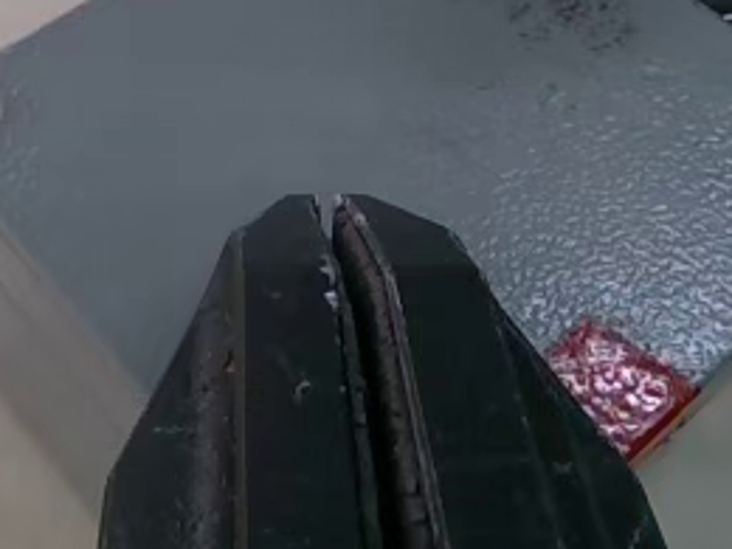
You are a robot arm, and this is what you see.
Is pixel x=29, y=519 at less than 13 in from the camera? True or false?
True.
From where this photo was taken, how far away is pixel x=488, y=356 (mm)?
73
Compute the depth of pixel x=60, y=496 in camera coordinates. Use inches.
5.9
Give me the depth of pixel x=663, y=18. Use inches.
5.2
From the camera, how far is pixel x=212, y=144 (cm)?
11.3
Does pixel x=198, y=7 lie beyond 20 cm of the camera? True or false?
False.
